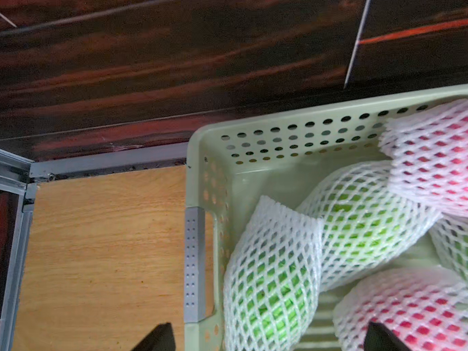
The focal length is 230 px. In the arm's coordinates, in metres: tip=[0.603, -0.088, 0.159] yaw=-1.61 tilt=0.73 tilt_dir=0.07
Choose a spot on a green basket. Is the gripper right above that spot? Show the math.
Green basket: pixel (271, 154)
Where the gripper would land: (275, 308)
Gap right in the picture ≈ -0.003 m
Gap up in the picture ≈ 0.127 m
Picture right, in the arm's axes = (cos(yaw), sin(yaw)) = (cos(-1.61), sin(-1.61)) = (-0.039, -0.999)
Picture up, in the arm's axes = (-sin(yaw), cos(yaw)) = (0.999, -0.039)
Move = gap right × picture right + gap up × picture up = -0.003 × (-0.039, -0.999) + 0.127 × (0.999, -0.039) = (0.127, -0.002) m
New position = tip + move = (0.603, -0.088) + (0.127, -0.002) = (0.730, -0.090) m
Length of the move = √(0.127² + (-0.002)²) = 0.127 m
Lined up (within 0.02 m)? 0.127 ≥ 0.02, so no
